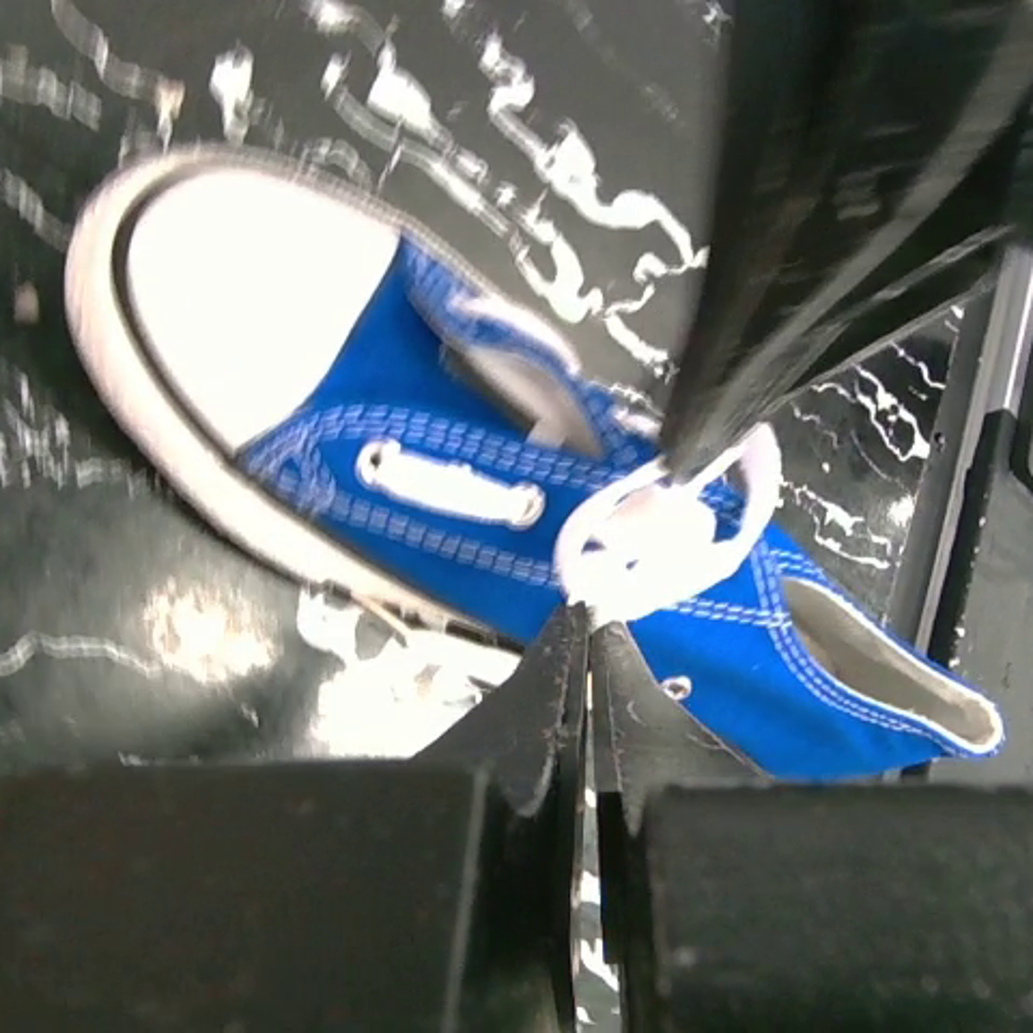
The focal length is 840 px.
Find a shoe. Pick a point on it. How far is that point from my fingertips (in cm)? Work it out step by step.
Where the fingertips would meet: pixel (595, 633), depth ≈ 14.9 cm
Shoe: pixel (375, 420), depth ≈ 17.9 cm
Forward = object depth - fingertip depth = 17.9 - 14.9 = 3.0 cm
Right of the fingertips ≈ -4.7 cm
Down from the fingertips ≈ -4.1 cm
Total distance = √(forward² + right² + down²) = √(3.0² + (-4.7)² + (-4.1)²) = 6.9 cm
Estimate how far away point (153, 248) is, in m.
0.168
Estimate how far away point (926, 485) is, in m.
0.373
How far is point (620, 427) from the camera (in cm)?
20.1
